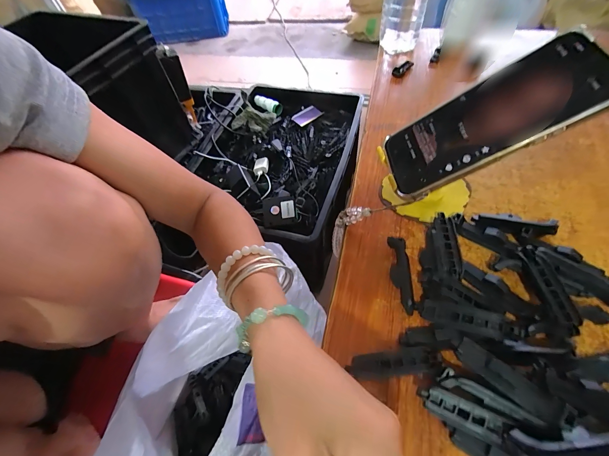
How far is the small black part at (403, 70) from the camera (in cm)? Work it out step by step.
Edge pixels: (410, 60), (394, 77)
Physical span ≈ 3.7 cm
Apparent span = √((410 − 394)² + (77 − 60)²) = 23 px
Focal length ≈ 280 px
Distance from the camera = focal length × physical span ÷ apparent span = 280 × 3.7 ÷ 23 = 45.0 cm
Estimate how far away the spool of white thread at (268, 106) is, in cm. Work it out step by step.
Edge pixels: (253, 98), (282, 110)
Physical span ≈ 10.9 cm
Apparent span = √((282 − 253)² + (110 − 98)²) = 31 px
Distance from the camera = focal length × physical span ÷ apparent span = 280 × 10.9 ÷ 31 = 98.5 cm
